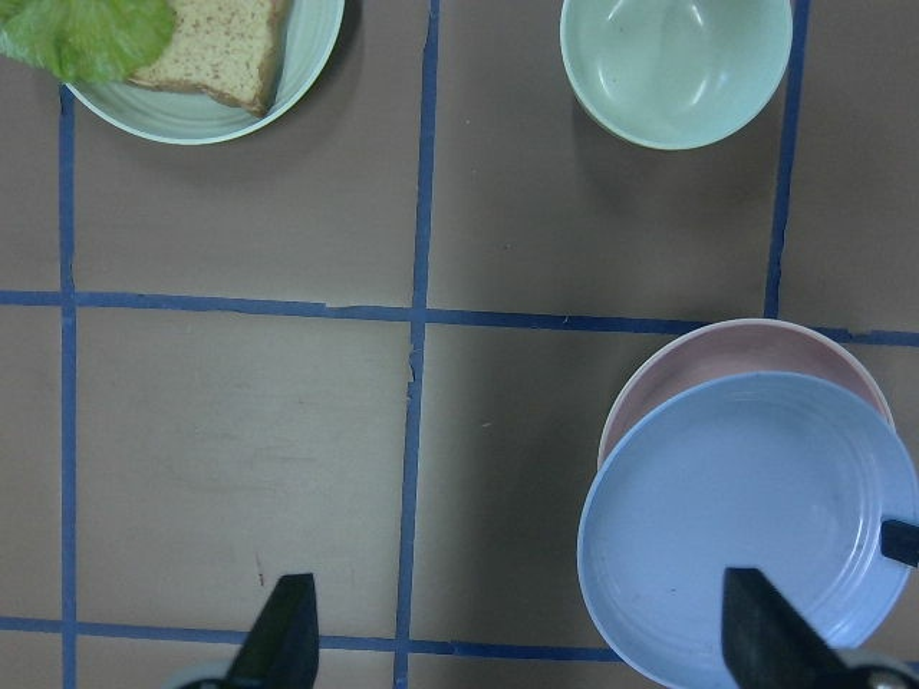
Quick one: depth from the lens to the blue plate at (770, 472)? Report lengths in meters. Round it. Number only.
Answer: 0.41
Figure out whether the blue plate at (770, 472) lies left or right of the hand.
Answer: right
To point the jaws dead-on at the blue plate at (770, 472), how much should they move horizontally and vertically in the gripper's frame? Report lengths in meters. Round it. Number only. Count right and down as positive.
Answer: [0.17, 0.05]
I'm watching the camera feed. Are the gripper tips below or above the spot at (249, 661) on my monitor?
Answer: above
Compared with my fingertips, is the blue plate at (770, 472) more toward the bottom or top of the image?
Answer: top
